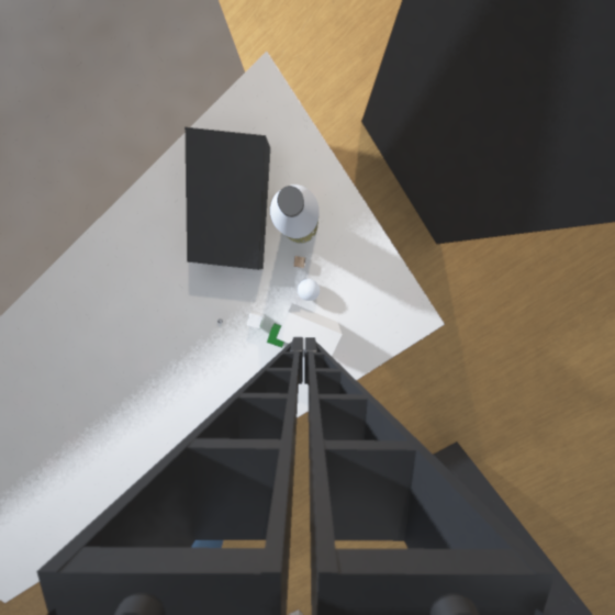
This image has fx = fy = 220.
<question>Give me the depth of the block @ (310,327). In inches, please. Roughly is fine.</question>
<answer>15 in</answer>
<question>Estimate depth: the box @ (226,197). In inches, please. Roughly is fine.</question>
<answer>15 in</answer>
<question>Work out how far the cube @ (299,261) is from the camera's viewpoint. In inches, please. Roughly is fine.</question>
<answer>16 in</answer>
